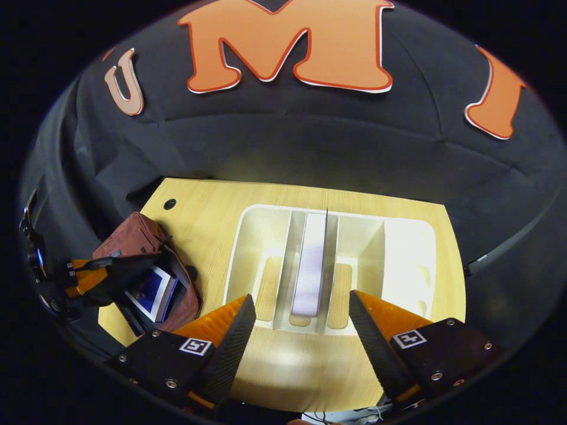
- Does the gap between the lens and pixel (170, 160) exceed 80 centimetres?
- no
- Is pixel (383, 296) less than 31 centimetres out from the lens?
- yes
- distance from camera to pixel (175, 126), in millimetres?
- That's 378 millimetres.
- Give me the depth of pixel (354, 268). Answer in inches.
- 16.2 inches or so.
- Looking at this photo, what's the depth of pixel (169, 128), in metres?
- About 0.385 metres.
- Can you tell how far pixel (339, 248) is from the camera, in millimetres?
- The depth is 398 millimetres.
